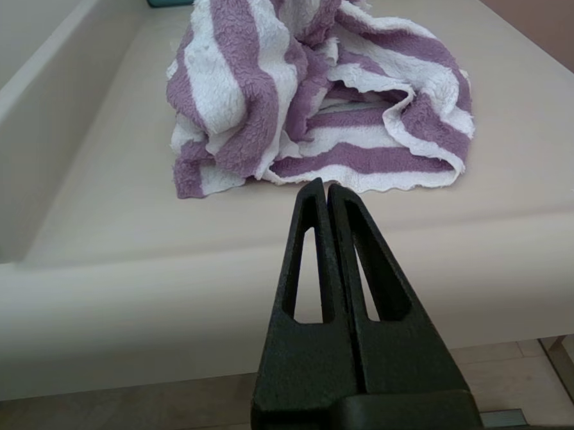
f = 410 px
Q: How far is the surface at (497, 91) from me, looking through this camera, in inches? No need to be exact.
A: roughly 12 in
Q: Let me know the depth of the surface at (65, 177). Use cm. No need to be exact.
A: roughly 27 cm
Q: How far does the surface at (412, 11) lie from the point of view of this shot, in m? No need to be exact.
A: roughly 0.42 m
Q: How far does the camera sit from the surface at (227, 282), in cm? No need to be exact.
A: roughly 20 cm
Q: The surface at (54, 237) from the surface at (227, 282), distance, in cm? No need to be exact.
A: roughly 11 cm
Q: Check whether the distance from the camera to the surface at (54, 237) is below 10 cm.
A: no
